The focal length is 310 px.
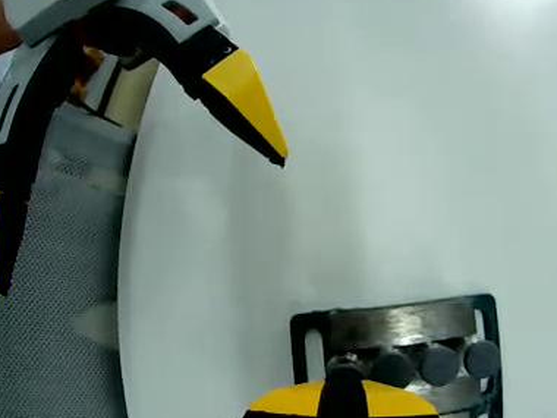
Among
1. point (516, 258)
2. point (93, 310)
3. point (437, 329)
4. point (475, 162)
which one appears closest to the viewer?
point (437, 329)

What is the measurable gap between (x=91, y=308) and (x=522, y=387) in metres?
0.36

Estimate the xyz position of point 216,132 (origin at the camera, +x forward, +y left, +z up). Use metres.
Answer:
(0.272, 0.057, 0.068)

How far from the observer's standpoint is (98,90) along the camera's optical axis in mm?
1423

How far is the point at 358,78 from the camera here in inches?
10.05

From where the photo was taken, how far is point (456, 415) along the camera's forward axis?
0.417 feet

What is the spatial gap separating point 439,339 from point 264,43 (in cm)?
31.4

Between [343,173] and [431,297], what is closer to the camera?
[431,297]

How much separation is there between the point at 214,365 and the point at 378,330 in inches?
4.98

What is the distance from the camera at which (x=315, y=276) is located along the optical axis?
0.21 metres

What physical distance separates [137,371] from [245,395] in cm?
10.1

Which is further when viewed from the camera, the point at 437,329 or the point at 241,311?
the point at 241,311

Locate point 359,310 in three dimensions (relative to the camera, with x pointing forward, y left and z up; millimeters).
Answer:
(151, -41, -53)

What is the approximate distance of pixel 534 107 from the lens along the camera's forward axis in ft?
0.67

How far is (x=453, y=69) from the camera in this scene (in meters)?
0.24

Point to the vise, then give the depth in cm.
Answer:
(315, 335), 19.0 cm

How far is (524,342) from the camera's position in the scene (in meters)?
0.15

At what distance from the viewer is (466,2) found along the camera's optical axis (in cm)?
26.9
